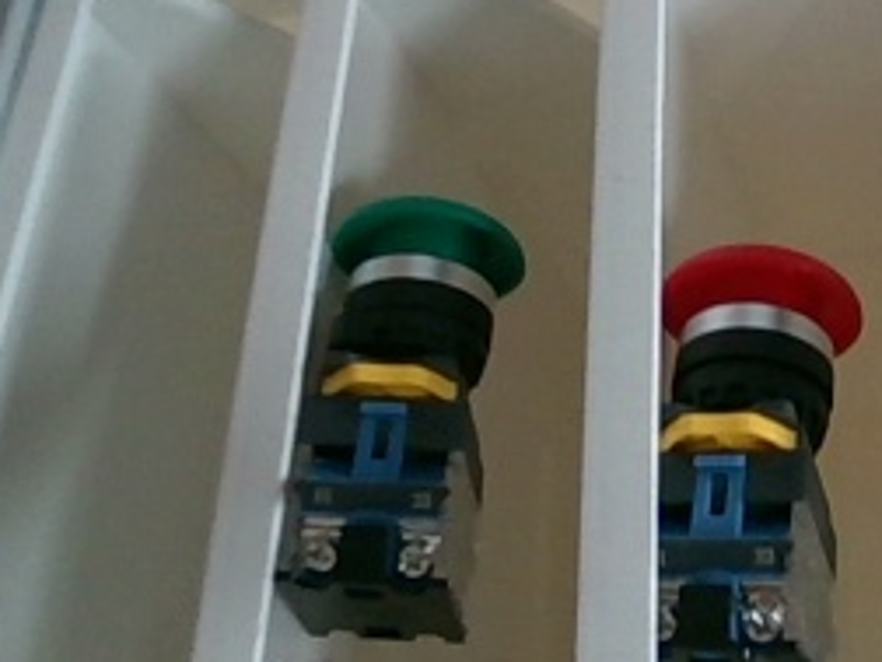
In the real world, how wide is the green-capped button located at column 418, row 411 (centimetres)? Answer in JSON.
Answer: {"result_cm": 3.0}
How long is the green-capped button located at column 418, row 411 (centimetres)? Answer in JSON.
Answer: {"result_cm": 8.0}
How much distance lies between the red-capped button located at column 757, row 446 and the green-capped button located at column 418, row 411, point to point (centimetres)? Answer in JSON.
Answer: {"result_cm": 6.0}
